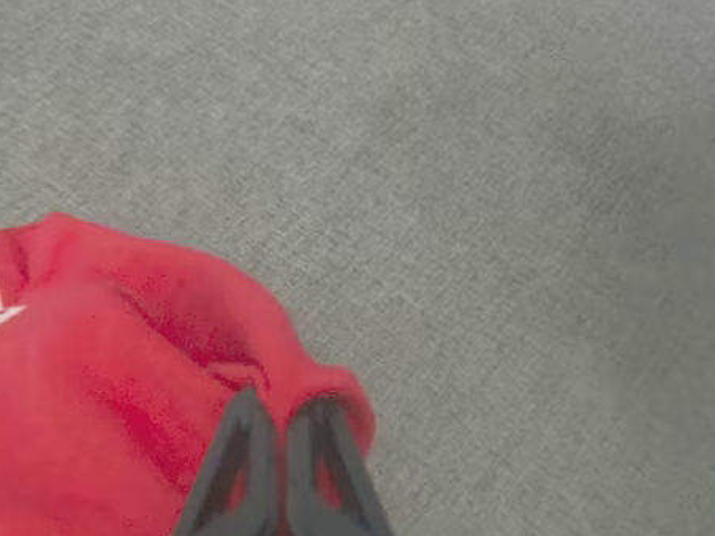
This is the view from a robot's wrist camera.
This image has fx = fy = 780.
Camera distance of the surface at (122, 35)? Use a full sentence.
Seen from the camera, the surface at (122, 35) lies at a depth of 0.28 m.
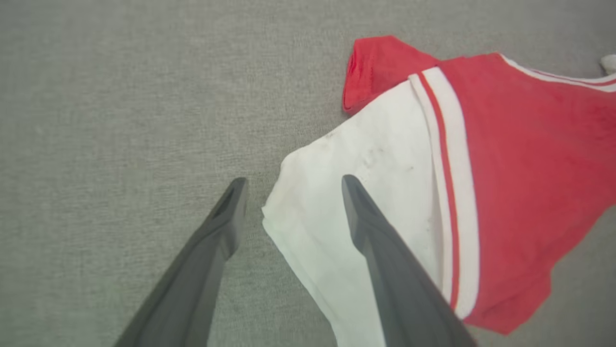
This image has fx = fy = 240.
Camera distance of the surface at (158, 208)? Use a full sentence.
Seen from the camera, the surface at (158, 208) lies at a depth of 0.15 m.
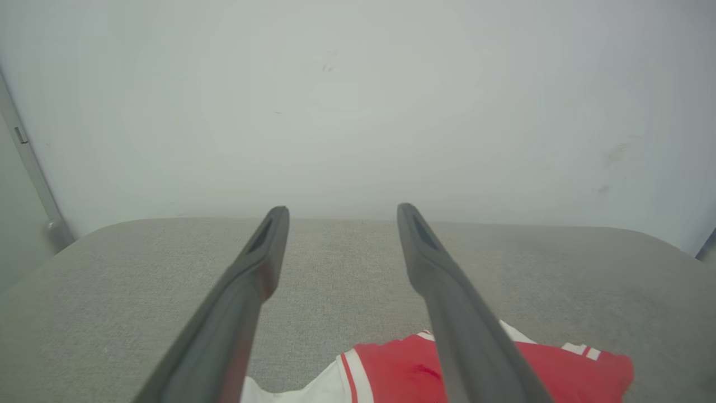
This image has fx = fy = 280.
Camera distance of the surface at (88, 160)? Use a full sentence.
Seen from the camera, the surface at (88, 160) lies at a depth of 0.60 m.
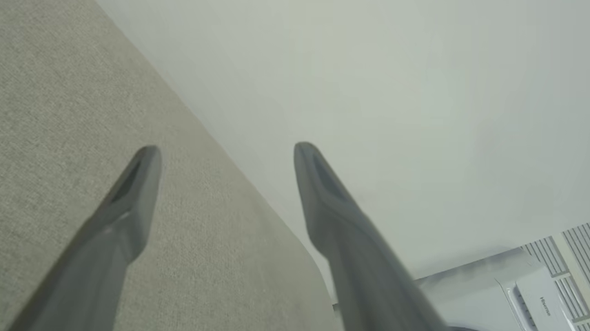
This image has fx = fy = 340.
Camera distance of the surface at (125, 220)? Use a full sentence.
Seen from the camera, the surface at (125, 220) lies at a depth of 0.07 m.
